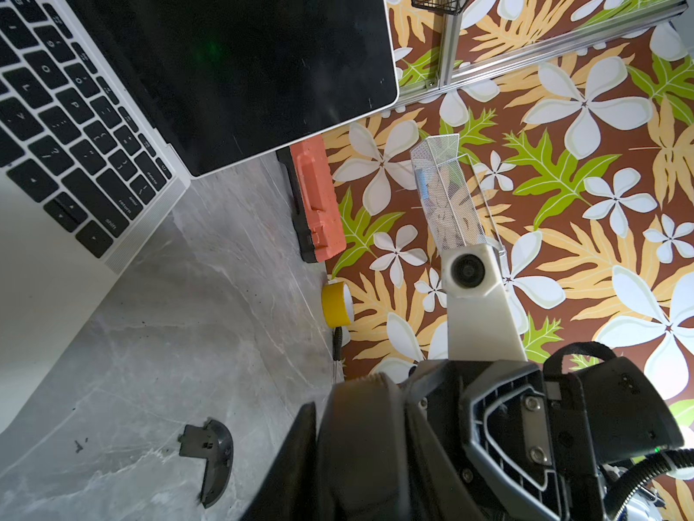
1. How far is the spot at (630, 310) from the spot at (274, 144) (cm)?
about 77.3 cm
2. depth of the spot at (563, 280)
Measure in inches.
about 25.2 in
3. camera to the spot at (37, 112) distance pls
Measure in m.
about 0.166 m
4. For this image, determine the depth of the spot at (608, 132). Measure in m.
about 0.661 m
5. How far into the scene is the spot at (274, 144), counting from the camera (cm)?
about 27.1 cm
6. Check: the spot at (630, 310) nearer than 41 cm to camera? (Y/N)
N
